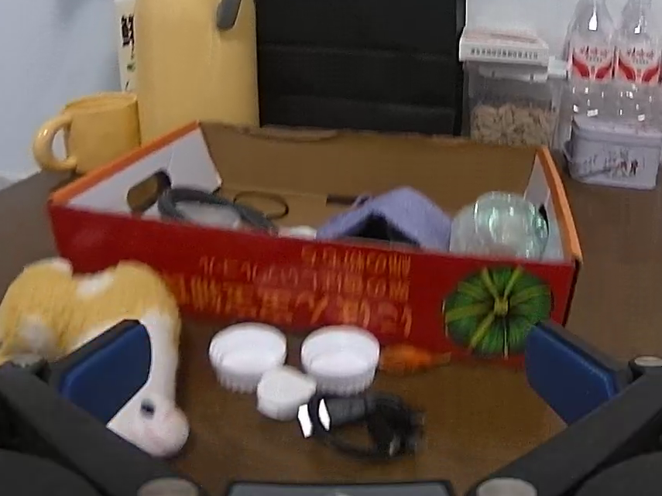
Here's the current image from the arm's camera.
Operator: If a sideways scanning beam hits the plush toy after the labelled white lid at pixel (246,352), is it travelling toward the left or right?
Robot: left
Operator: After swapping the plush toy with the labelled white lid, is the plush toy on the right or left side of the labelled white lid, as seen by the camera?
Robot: right
